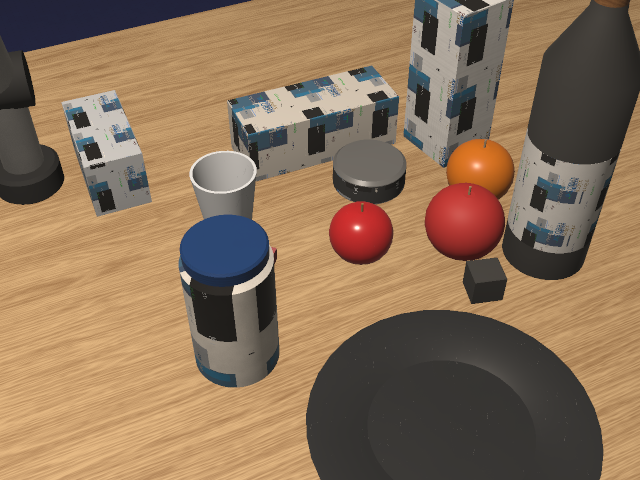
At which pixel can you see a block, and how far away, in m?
(484,280), 0.799 m

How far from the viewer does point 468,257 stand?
2.733 ft

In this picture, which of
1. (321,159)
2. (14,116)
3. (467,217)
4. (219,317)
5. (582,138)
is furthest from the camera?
(321,159)

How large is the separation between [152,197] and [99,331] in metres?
0.200

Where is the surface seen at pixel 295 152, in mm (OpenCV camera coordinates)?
(-29, -103, 952)

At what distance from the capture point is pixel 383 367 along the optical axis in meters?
0.755

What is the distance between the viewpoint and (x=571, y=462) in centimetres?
68.0

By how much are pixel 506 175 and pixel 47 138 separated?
1.860 feet

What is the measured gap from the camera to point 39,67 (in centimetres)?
113.6

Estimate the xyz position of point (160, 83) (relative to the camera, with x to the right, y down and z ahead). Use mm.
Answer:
(-218, -214, 1107)

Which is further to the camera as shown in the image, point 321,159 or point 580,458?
point 321,159

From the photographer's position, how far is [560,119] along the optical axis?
0.713 metres

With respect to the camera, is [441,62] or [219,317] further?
[441,62]

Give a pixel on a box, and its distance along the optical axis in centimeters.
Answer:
(107, 152), 88.2 centimeters

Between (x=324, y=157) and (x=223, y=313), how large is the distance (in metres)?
0.357

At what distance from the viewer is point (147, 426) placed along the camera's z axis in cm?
71.9

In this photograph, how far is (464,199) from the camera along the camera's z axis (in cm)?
82.0

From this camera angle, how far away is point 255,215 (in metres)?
0.916

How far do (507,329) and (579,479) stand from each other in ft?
0.530
